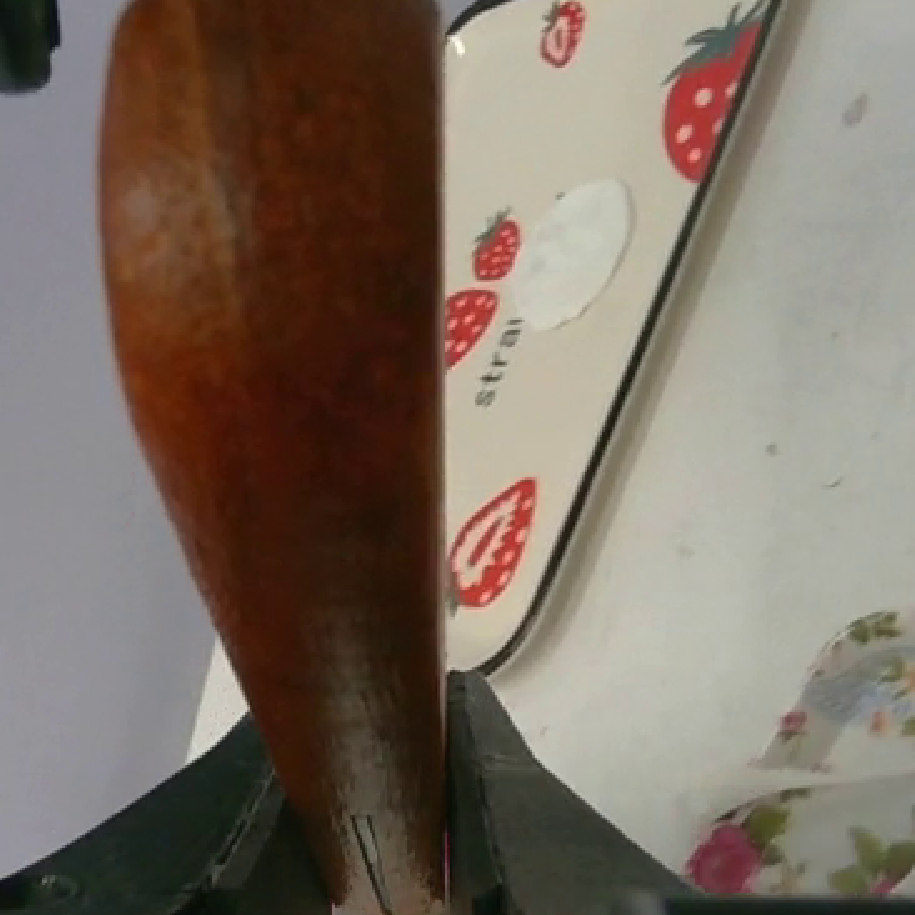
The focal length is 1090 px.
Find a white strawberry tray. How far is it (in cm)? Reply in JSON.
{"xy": [601, 63], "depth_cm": 51.5}
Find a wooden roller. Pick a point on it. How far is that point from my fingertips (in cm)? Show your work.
Where the fingertips would meet: pixel (391, 689), depth: about 14.9 cm
Wooden roller: pixel (268, 171), depth: about 5.1 cm
Forward = object depth - fingertip depth = 5.1 - 14.9 = -9.8 cm
Right of the fingertips: about -0.2 cm
Down from the fingertips: about -3.5 cm
Straight-line distance = sqrt(forward^2 + right^2 + down^2) = sqrt((-9.8)^2 + (-0.2)^2 + (-3.5)^2) = 10.4 cm
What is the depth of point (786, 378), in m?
0.373
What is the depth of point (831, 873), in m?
0.301
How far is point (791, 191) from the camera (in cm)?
40.0
